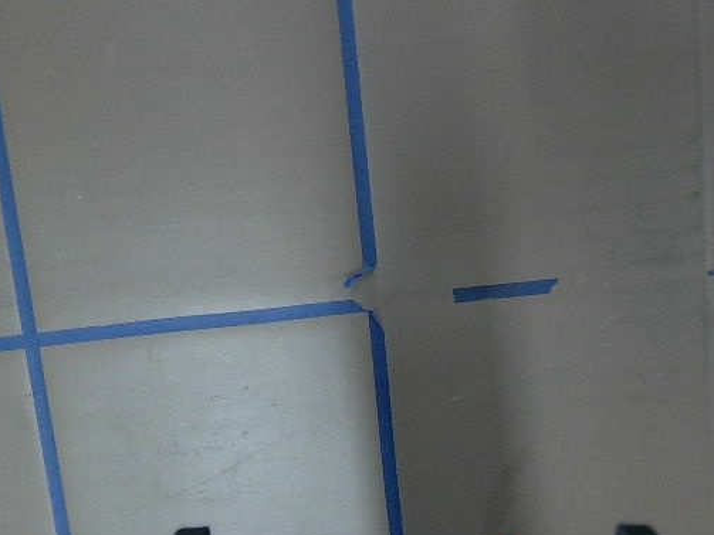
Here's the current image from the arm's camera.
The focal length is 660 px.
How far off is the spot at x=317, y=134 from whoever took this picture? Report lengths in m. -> 0.454 m
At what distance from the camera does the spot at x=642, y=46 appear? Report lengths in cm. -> 45.3 cm
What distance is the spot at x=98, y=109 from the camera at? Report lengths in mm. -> 451 mm
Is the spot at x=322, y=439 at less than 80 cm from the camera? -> Yes
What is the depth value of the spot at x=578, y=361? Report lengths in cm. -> 47.1 cm
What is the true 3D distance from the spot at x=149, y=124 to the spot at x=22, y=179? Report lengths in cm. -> 9.6 cm
